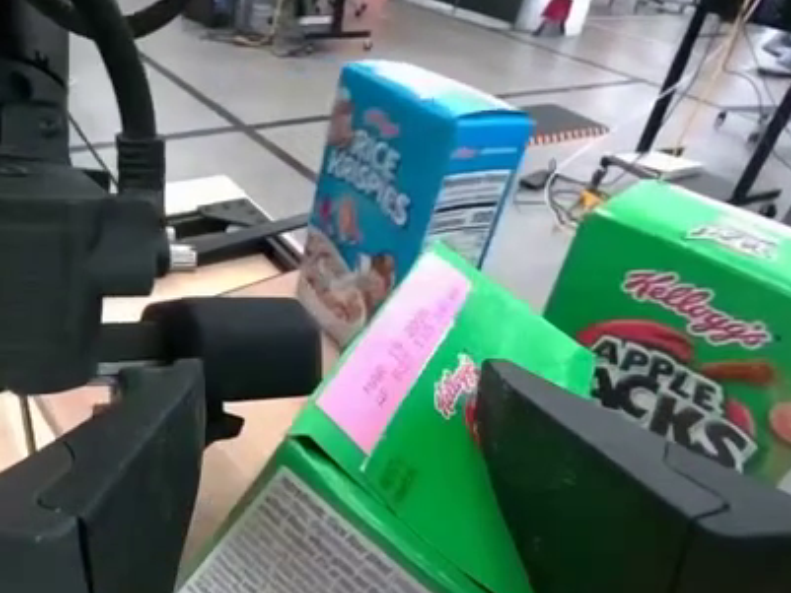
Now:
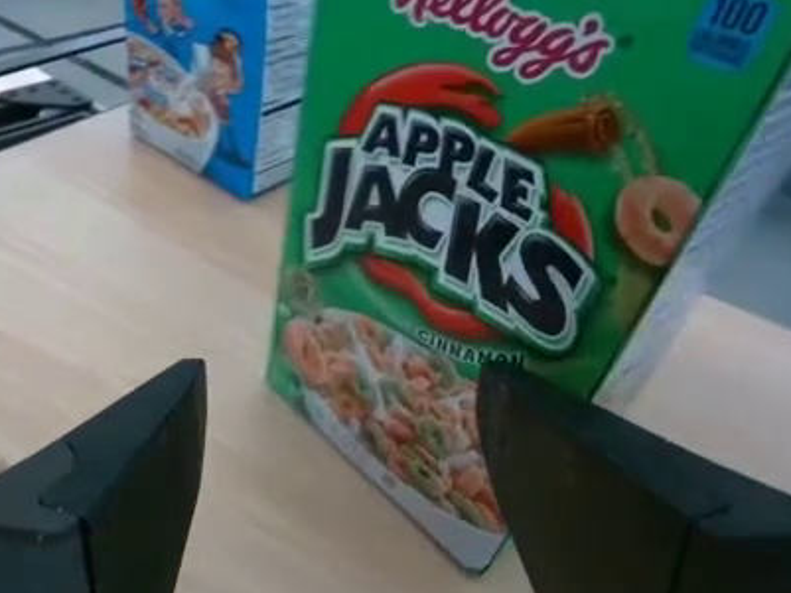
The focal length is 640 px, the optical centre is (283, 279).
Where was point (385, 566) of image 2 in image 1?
out of view
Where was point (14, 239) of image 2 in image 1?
hidden
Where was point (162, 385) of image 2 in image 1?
on the gripper
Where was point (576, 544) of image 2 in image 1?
on the gripper
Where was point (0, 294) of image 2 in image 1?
hidden
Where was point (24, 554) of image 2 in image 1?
on the gripper
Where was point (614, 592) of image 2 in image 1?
on the gripper
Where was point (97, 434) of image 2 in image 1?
on the gripper
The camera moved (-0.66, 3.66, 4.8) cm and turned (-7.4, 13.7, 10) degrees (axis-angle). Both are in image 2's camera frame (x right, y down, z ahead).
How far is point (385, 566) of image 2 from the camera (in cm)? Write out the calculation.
Match in image 1: out of view, so can't triangulate
Depth by eye ≈ 13.9 cm
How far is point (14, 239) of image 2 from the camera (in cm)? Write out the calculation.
Match in image 1: hidden, so can't triangulate
Depth by eye ≈ 21.1 cm
